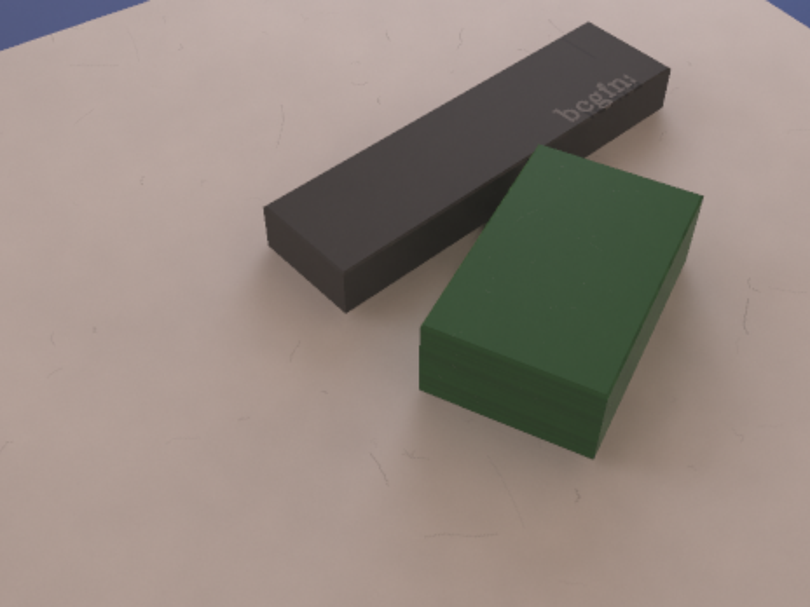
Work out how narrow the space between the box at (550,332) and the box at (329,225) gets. 6 mm
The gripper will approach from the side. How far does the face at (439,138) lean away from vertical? 90°
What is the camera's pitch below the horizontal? 48°
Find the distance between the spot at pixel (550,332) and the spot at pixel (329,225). 87 mm
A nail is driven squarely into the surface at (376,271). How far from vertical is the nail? 90°
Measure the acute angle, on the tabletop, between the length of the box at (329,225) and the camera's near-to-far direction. 48°
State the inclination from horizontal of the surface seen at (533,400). 90°
